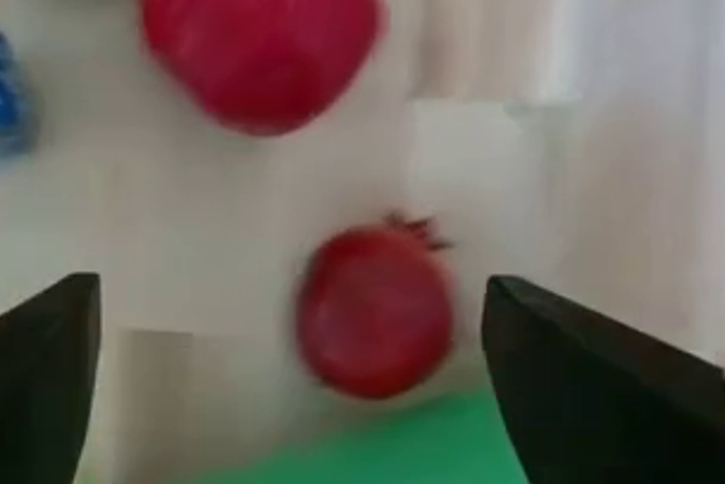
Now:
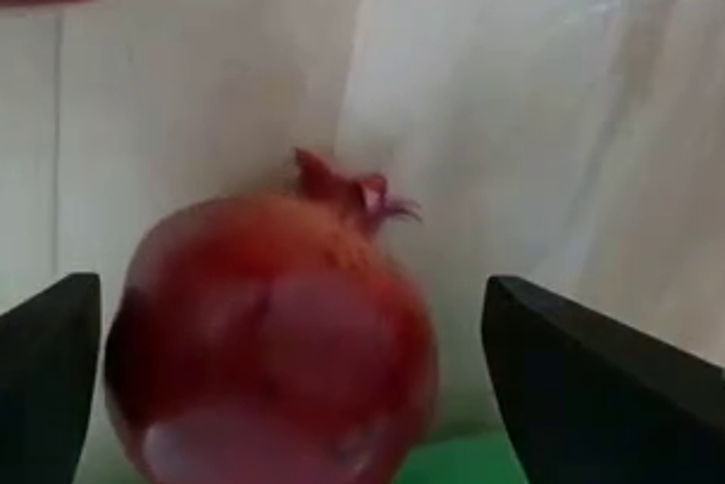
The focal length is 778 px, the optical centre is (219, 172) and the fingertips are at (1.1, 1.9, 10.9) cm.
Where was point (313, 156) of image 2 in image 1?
[394, 213]
